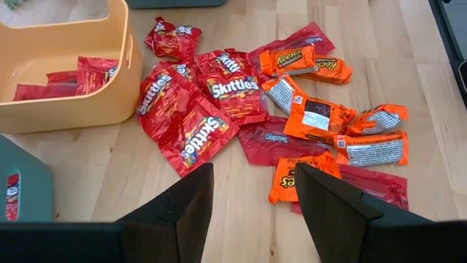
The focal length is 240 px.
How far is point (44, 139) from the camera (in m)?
0.286
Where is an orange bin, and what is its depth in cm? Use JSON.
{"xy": [42, 48], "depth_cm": 31.7}
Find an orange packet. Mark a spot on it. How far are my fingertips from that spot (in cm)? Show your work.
Where the fingertips would meet: at (257, 175), depth ~ 11.0 cm
Orange packet: at (363, 150), depth ~ 24.8 cm
Ahead = object depth - fingertip depth = 24.8 - 11.0 = 13.8 cm
Right of the fingertips ~ 12.5 cm
Down from the fingertips ~ -0.1 cm
Total distance = sqrt(ahead**2 + right**2 + down**2) = sqrt(13.8**2 + 12.5**2 + (-0.1)**2) = 18.6 cm
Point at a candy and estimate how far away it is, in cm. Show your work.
Position in the image: (319, 117)
Opposite edges: (290, 113), (345, 127)
Apparent size = sqrt((345 - 290)**2 + (127 - 113)**2) = 57 px
Actual size ~ 6.4 cm
Depth = focal length * actual size / apparent size = 240 * 6.4 / 57 = 26.9 cm
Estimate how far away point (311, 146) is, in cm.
26.1
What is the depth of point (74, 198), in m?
0.255
